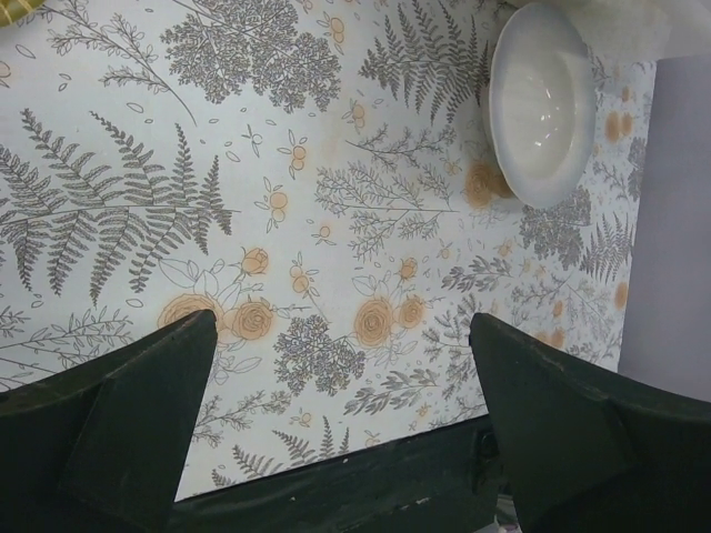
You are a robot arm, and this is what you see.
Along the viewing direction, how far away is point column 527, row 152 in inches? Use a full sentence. The distance from the camera to point column 527, row 152 is 17.5 in.
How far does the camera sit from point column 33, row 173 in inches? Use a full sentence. Measured from the camera, point column 33, row 173 is 8.4 in away.
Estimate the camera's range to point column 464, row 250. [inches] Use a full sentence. The z-distance from the camera to point column 464, row 250 is 16.2 in.
